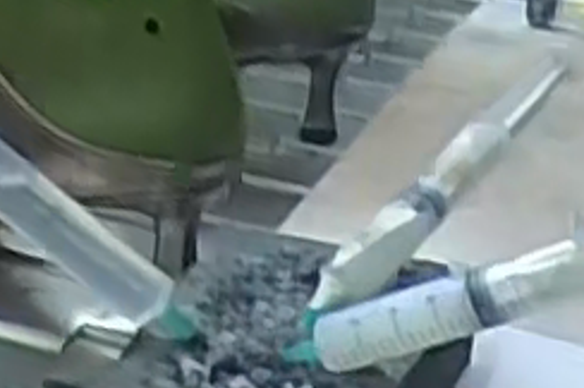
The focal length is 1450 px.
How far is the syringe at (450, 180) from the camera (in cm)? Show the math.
Opposite edges: (303, 327), (566, 64)
Physical span ≈ 12.0 cm
Span in the image = √((566 - 303)² + (327 - 64)²) = 372 px
Depth = focal length × physical span / span in the image = 1450 × 12.0 / 372 = 46.8 cm
